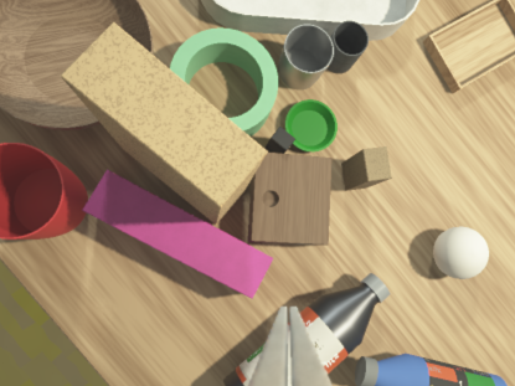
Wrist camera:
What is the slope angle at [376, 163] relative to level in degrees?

0

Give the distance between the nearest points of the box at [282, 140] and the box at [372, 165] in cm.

6

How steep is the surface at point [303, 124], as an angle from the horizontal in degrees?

0

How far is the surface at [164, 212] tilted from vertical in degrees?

90

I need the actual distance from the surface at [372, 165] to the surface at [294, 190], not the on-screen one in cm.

8

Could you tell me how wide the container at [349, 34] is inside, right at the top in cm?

4

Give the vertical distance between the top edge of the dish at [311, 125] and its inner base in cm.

1

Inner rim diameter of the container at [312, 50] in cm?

5

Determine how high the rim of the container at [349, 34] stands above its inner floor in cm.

5

